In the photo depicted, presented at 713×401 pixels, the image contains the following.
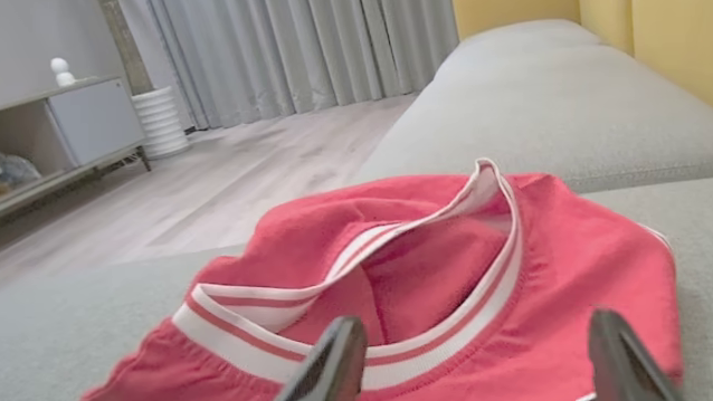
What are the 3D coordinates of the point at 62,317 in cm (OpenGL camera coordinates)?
(-23.5, -9.7, -48.7)

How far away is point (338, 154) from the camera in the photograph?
8.554ft

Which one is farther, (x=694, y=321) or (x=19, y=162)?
(x=19, y=162)

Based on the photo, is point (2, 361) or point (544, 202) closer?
point (544, 202)

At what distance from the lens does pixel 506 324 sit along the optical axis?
0.784 ft

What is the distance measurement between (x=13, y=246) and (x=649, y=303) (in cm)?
267.4

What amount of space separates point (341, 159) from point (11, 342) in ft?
6.937

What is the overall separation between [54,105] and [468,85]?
219.9 centimetres

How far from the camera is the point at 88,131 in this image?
2938mm

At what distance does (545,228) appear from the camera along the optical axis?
285 mm

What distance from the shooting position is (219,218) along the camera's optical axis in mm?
2105

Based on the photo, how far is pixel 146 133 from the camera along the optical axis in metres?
3.500

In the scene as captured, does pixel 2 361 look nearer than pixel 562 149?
Yes

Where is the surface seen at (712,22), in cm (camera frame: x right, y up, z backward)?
(55.9, 28.8, -82.9)

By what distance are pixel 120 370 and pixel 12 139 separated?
3.010m

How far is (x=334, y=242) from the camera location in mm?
259

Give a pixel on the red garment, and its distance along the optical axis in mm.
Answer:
(558,288), 244 mm

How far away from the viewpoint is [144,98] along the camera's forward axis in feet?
11.415
